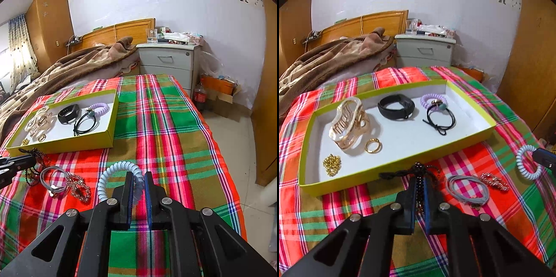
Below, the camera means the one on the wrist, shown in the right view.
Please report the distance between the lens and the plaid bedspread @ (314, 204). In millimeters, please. 113 millimeters
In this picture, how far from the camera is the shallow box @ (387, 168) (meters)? 0.130 meters
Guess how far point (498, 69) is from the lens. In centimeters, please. 105.5 centimeters
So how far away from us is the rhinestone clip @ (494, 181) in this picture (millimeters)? 144 millimeters
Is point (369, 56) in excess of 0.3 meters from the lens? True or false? true
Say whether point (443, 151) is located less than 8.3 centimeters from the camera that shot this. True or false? false
